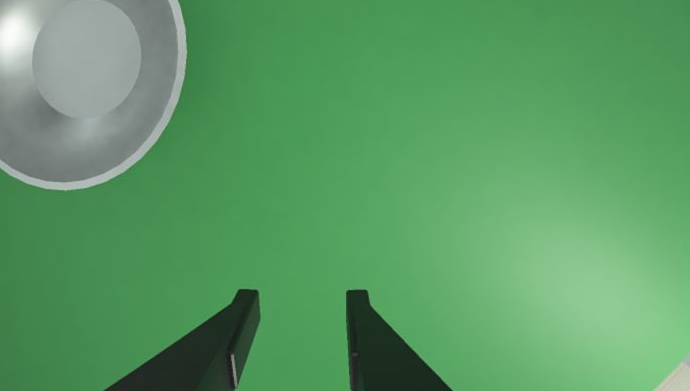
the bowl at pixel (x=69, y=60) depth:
15.1 cm
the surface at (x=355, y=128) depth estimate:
19.8 cm
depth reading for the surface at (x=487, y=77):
20.8 cm
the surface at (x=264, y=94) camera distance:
18.2 cm
